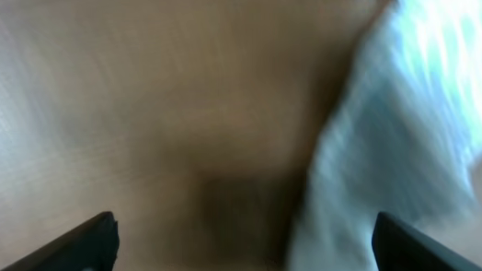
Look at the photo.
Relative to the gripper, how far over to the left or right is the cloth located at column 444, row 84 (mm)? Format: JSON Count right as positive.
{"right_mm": 126}

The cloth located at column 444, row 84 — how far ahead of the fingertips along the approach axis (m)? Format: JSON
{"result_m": 0.109}

